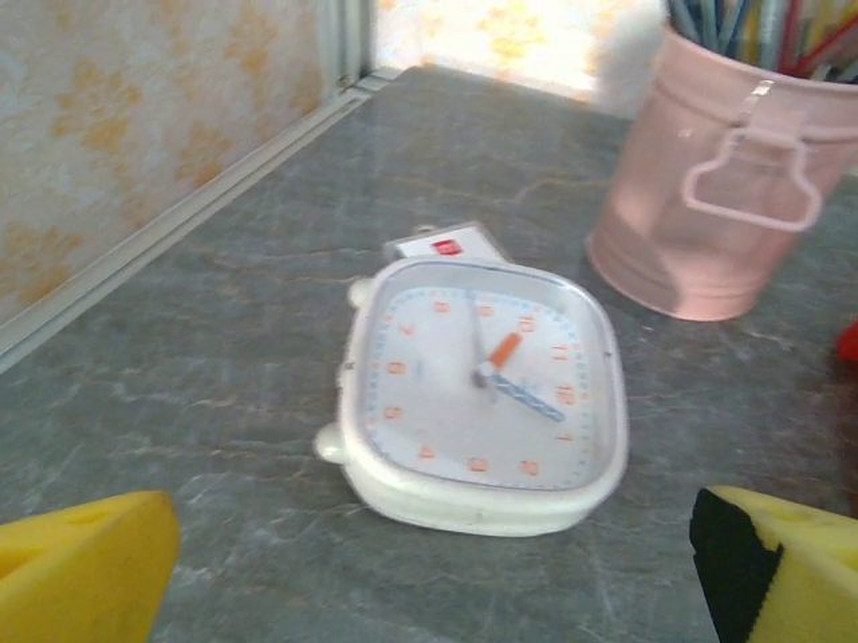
(1) Compared with the jaws, is the white clock on the left or the right?
Solution: right
(2) The pink cup: left or right of the hand?
Solution: right
(3) Distance the end effector must still advance to draw level with the pink cup? [mm]
Solution: ~148 millimeters
